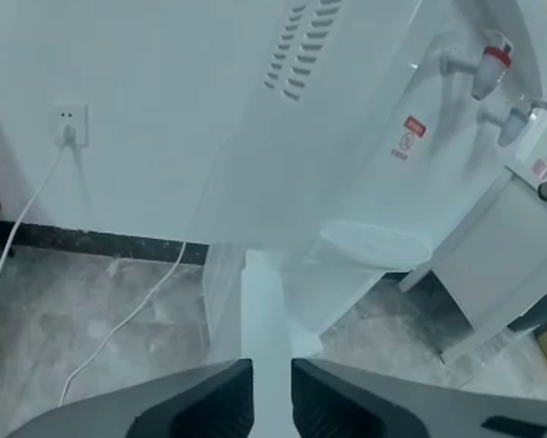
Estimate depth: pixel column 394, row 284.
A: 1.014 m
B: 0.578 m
A

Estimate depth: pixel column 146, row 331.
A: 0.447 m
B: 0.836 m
A

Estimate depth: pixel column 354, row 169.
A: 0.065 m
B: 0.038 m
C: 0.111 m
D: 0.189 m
D

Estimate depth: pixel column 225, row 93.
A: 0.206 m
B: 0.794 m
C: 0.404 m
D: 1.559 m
C

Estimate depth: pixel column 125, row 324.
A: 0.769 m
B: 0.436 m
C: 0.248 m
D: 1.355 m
B

